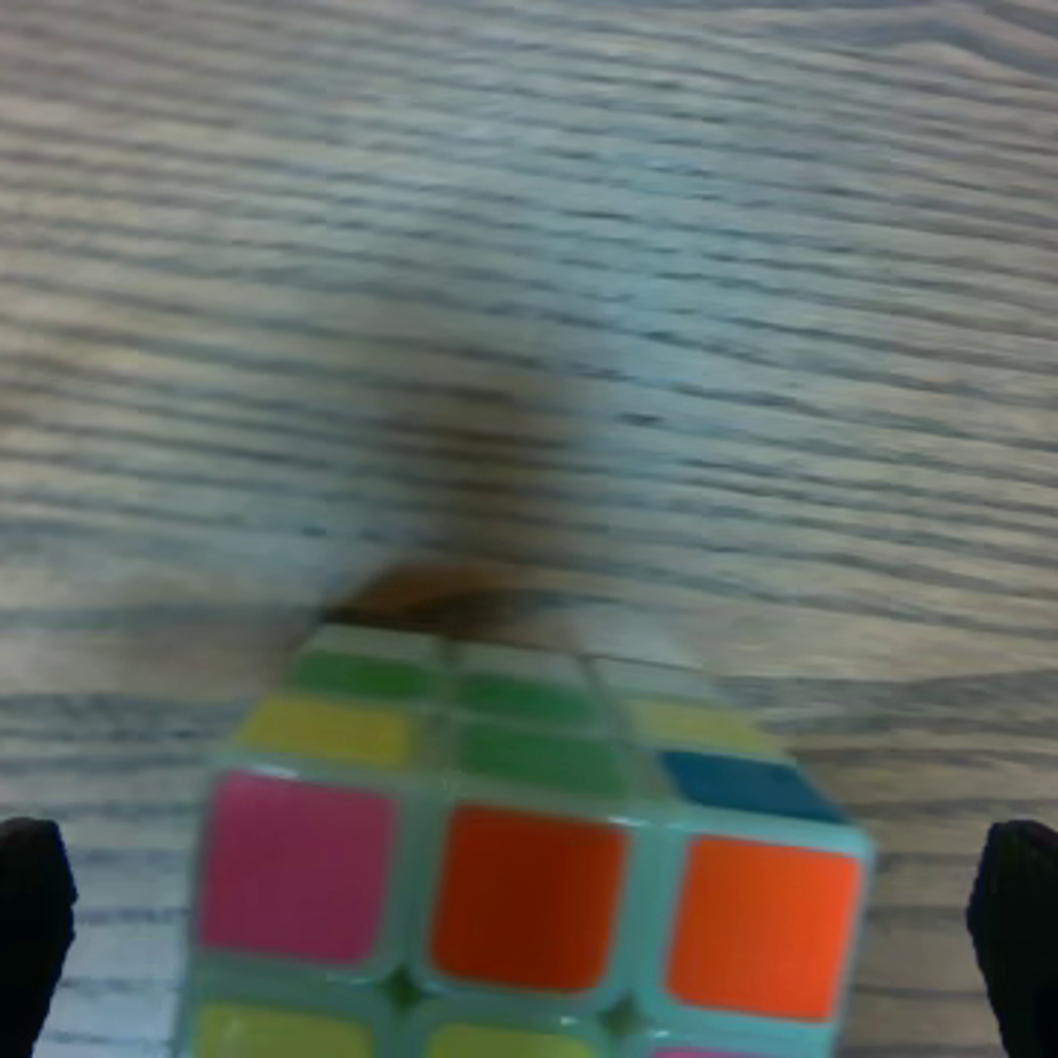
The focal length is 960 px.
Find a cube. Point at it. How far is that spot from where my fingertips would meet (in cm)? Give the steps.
Where the fingertips would meet: at (503, 875), depth ≈ 9.5 cm
Cube: at (536, 865), depth ≈ 7.7 cm
Ahead = object depth - fingertip depth = 7.7 - 9.5 = -1.8 cm
Right of the fingertips ≈ 0.3 cm
Down from the fingertips ≈ -0.7 cm
Total distance = √(ahead² + right² + down²) = √((-1.8)² + 0.3² + (-0.7)²) = 2.0 cm
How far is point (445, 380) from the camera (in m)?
0.129
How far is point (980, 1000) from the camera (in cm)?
14.0
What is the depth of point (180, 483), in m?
0.129
